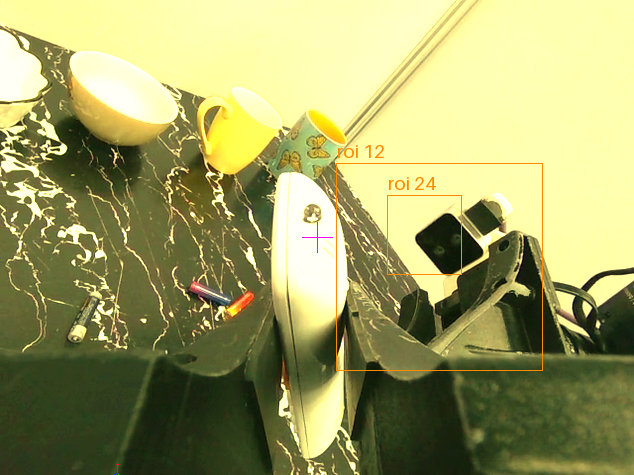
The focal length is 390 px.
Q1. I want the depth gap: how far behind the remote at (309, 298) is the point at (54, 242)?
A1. 8.8 in

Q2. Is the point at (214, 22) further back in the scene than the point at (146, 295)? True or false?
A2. true

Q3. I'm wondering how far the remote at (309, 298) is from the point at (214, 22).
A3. 24.1 in

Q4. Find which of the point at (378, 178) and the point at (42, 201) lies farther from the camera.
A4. the point at (378, 178)

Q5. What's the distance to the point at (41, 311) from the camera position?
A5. 11.1 in

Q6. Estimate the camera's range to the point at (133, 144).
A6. 17.6 in

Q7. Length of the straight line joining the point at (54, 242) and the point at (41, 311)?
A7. 2.7 in

